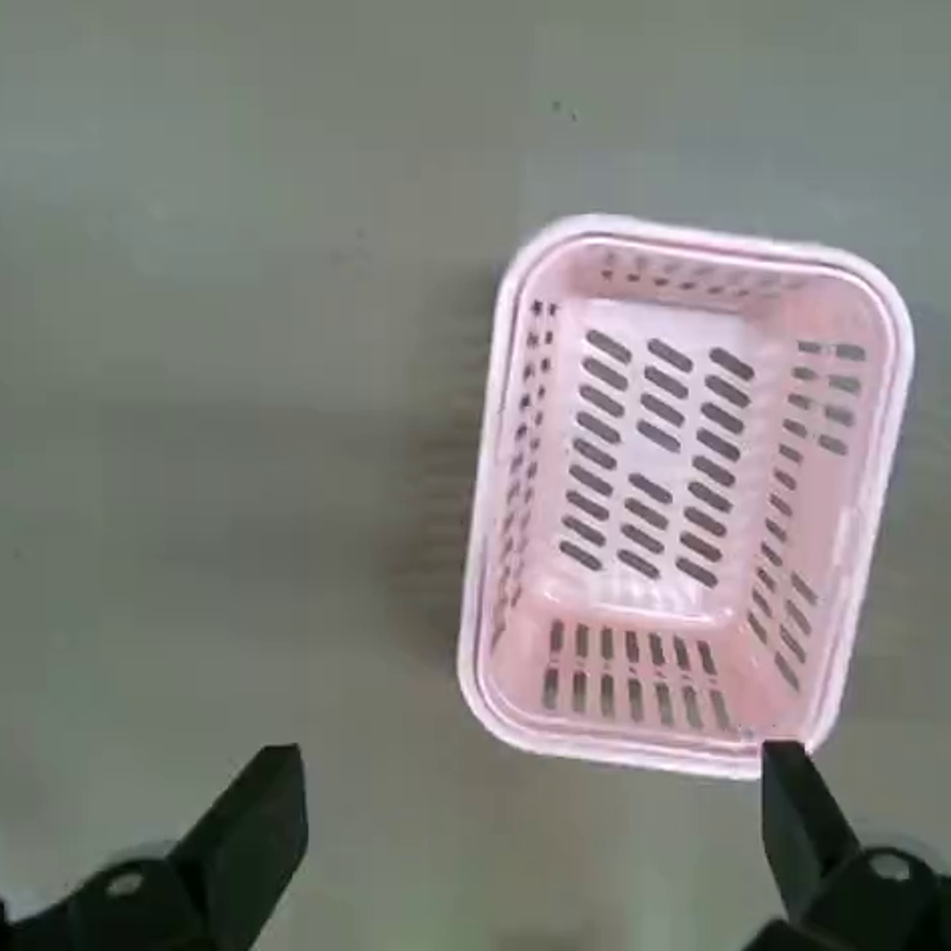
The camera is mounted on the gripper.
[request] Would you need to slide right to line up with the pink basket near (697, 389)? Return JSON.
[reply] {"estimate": true}
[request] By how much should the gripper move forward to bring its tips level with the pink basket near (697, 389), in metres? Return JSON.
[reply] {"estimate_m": 0.376}
